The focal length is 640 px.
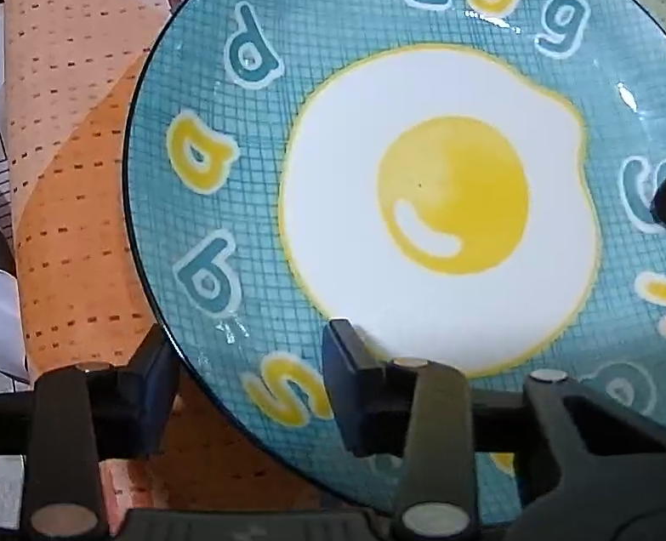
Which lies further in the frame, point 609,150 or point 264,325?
point 609,150

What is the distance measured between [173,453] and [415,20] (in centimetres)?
16.3

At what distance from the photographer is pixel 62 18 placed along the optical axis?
0.202 metres

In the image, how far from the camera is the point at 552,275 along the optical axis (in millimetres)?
194

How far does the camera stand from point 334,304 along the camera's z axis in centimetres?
18.2

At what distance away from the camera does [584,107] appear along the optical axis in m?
0.212

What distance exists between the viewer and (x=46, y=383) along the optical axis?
9.3 centimetres

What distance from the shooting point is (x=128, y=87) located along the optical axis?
19.9cm

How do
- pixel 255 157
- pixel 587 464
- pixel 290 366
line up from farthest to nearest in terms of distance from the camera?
pixel 255 157 → pixel 290 366 → pixel 587 464

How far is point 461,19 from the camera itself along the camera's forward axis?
0.214 metres

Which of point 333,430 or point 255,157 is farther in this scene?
point 255,157

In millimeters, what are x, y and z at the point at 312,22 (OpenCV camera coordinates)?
(-6, -82, 200)

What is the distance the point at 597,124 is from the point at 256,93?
0.121 m

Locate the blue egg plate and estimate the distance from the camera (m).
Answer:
(433, 207), 0.196 m

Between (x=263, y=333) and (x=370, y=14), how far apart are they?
0.115 m

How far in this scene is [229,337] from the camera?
161 mm

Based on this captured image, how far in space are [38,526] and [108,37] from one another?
0.187 m

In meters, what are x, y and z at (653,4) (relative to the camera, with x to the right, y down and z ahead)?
(0.152, -0.114, 0.246)
